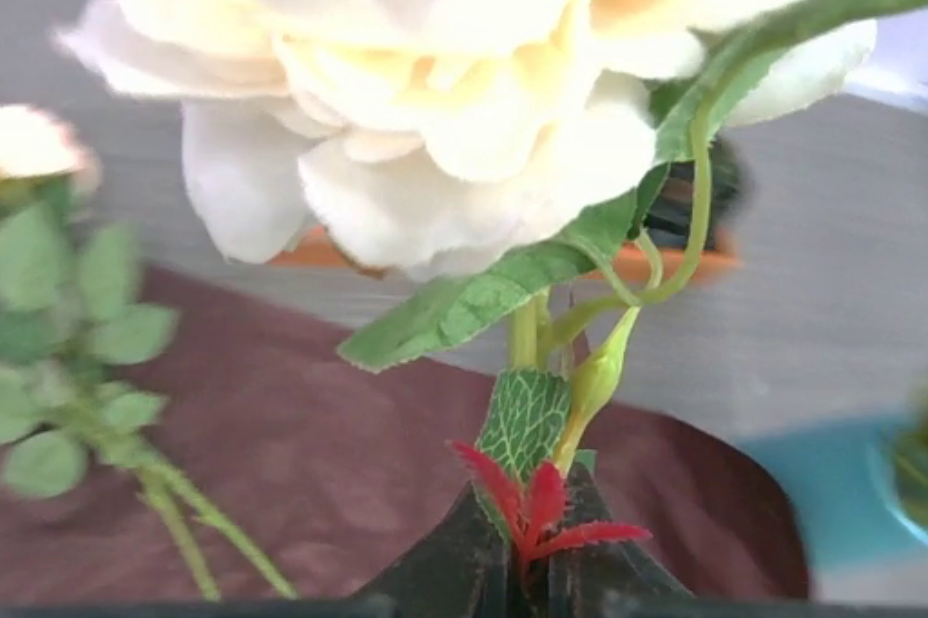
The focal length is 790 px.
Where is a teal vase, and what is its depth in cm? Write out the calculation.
Pixel: (825, 461)
Edge pixels: (841, 421), (868, 562)
Span in pixels = sqrt((868 - 841)^2 + (562 - 421)^2) = 144 px
Actual span: about 7.3 cm
Distance = focal length * actual span / span in pixels = 790 * 7.3 / 144 = 40.0 cm
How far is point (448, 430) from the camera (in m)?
0.510
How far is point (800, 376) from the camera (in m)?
0.656
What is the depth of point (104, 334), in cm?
41.4
